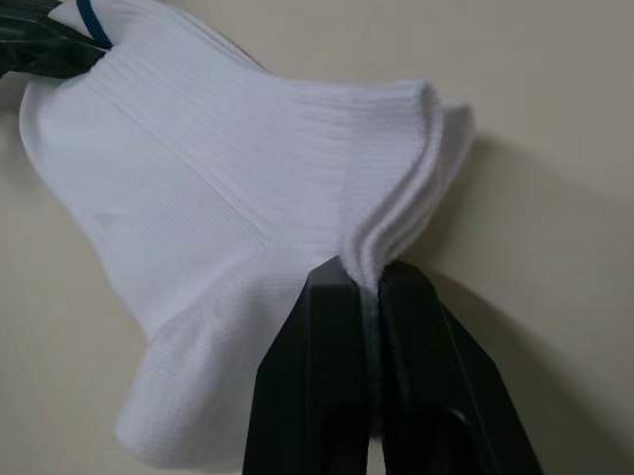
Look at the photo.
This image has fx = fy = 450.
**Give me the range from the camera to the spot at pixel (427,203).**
3.7 inches

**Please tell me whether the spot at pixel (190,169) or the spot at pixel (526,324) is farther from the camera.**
The spot at pixel (190,169)

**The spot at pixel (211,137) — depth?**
5.7 inches

